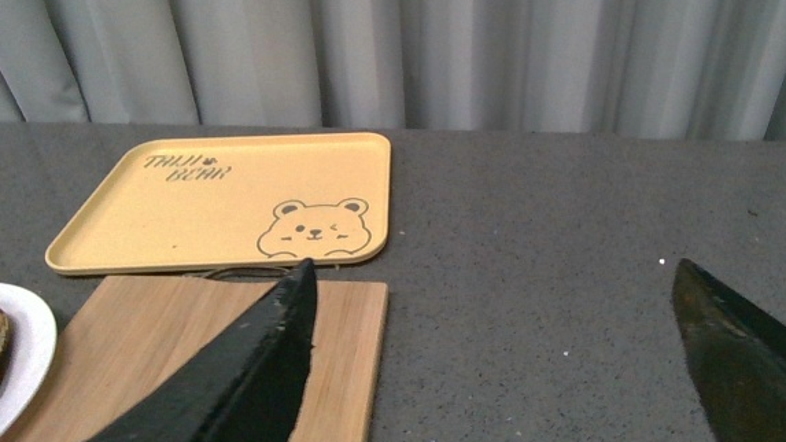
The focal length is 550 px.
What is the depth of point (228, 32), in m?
0.66
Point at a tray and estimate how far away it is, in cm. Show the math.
Pixel: (279, 199)
Endpoints: (79, 209), (389, 196)
Apparent size = √((389 - 79)² + (209 - 196)²) = 310 px
Real size ≈ 31.3 cm
Depth = focal length × real size / apparent size = 550 × 31.3 / 310 = 55.5 cm
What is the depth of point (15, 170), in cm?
63.4
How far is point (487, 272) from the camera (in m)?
0.48
